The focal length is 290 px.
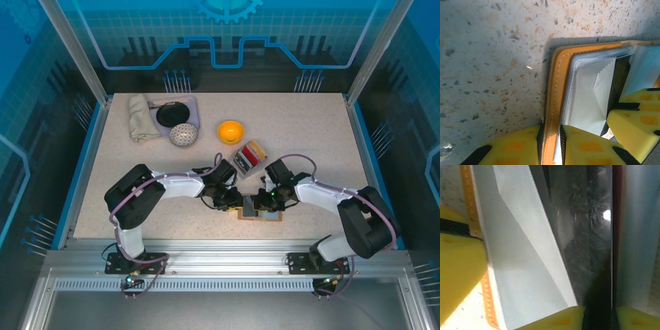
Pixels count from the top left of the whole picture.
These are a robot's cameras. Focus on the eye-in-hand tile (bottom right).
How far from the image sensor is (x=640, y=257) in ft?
0.27

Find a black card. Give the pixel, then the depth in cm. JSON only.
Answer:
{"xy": [580, 217], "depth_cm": 8.1}

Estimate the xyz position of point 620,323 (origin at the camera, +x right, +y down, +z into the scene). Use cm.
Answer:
(1.9, 2.0, 7.7)

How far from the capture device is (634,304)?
0.299ft

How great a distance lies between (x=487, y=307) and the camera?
0.512 ft

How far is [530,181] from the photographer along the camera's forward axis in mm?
86

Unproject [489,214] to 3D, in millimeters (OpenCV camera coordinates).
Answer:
(-21, -12, 108)

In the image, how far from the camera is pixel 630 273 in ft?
0.28

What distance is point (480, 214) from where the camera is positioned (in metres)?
0.11

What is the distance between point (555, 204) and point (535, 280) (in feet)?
0.11

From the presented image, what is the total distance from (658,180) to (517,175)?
0.140 ft

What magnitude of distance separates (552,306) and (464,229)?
0.171 ft

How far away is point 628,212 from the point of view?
0.243 ft

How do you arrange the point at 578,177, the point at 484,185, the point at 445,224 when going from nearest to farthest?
the point at 578,177 → the point at 484,185 → the point at 445,224

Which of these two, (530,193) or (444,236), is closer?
(530,193)

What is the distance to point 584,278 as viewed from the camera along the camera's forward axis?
0.299ft

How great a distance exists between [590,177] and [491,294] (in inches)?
3.40

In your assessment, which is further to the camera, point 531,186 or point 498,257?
point 498,257
